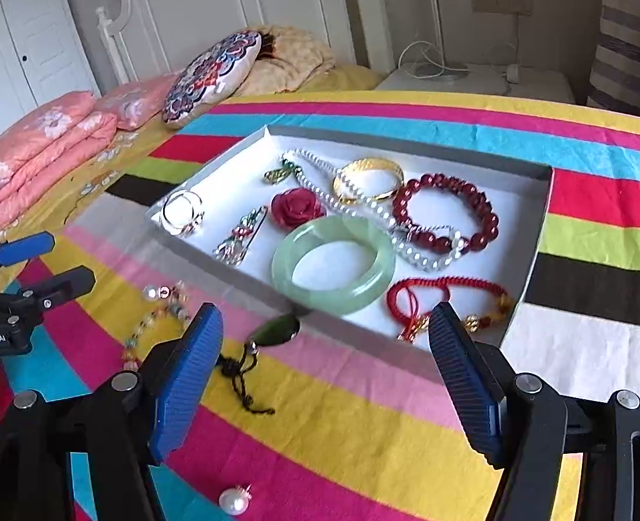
Query: What's the depth to the striped cloth at [618, 360]?
Result: 14.4cm.
Query: What distance is the surface at [145, 303] from the camera at?
Result: 26.3cm.
Query: Between the surface at [232, 111] and the surface at [458, 198], which is further from where the shot was taken?
Result: The surface at [232, 111].
